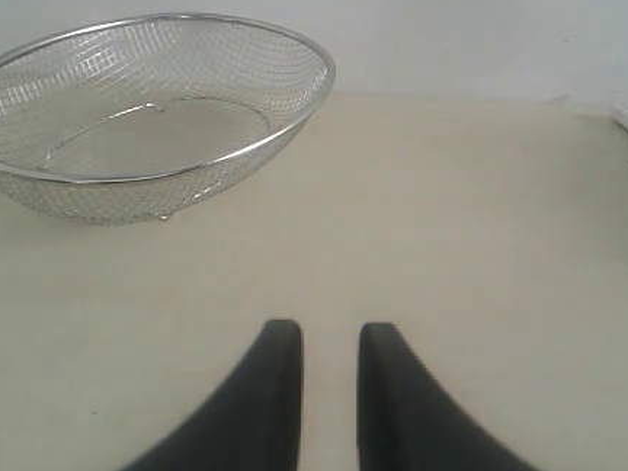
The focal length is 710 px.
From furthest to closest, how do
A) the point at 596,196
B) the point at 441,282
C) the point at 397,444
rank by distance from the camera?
1. the point at 596,196
2. the point at 441,282
3. the point at 397,444

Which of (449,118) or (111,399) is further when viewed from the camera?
(449,118)

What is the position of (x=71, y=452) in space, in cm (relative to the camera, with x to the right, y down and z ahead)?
(-11.0, 9.9, 33.7)

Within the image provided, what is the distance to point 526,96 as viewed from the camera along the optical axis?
0.710 metres

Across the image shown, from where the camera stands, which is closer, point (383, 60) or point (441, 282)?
point (441, 282)

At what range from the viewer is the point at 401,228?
0.510m

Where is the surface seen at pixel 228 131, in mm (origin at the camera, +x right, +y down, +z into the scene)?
(-71, -88, 602)

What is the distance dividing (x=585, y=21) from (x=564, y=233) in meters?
0.242

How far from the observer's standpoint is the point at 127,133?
58.5cm

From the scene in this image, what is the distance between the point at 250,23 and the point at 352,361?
356 mm

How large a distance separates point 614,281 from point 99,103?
421mm

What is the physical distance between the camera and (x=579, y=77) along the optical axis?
695mm

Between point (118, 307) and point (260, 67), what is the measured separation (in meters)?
0.303

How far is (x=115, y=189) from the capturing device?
0.414 metres

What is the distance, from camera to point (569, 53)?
674 mm

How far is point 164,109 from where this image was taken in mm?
626

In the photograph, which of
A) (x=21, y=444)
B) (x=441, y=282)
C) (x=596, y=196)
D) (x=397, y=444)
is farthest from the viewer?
(x=596, y=196)

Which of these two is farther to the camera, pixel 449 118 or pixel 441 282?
pixel 449 118

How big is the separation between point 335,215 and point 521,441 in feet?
0.705

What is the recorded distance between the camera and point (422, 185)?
564 mm

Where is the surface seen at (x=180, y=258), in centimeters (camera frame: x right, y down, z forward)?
(-8.5, 1.4, 46.2)

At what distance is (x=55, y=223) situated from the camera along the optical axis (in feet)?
1.586

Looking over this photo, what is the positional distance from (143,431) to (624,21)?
556 millimetres
